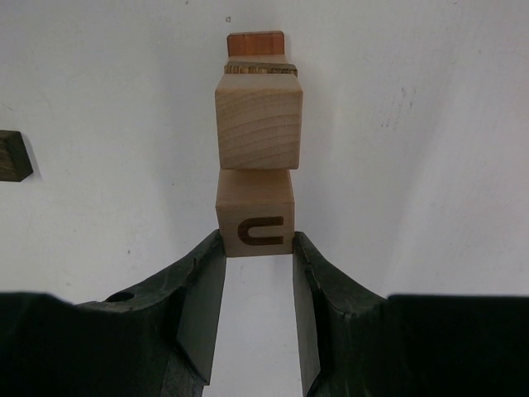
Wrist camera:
[request] If the picture were flipped upside down, would the marked tan cube at (x=254, y=207) be above the wood block tower at (x=258, y=93)? Return JSON.
[reply] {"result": "yes"}
[request] If you crop this photo a little at a time from the bottom edge, which of the marked tan cube at (x=254, y=207) or the wood block tower at (x=258, y=93) gets cut off first? Return JSON.
[reply] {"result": "the marked tan cube"}
